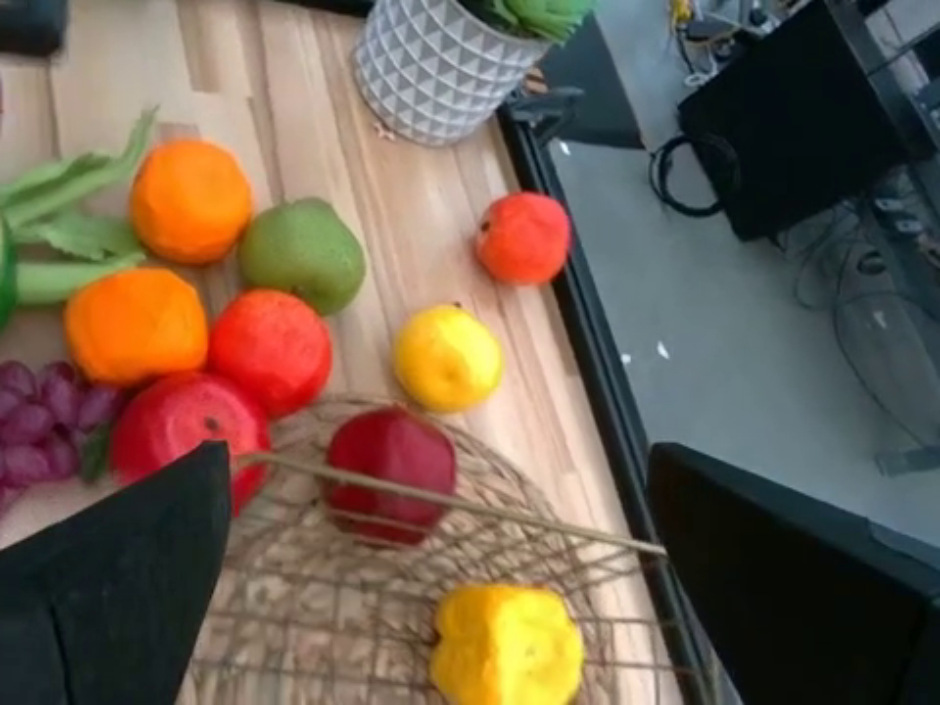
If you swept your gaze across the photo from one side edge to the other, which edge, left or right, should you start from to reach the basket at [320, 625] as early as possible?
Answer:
Left.
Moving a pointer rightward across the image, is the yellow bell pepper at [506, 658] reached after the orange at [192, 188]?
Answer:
Yes.
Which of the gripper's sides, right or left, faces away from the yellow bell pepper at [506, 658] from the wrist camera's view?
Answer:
Left.
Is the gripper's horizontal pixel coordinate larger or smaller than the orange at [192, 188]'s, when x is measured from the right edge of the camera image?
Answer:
Smaller.
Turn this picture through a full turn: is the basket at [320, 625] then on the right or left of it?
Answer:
Left.
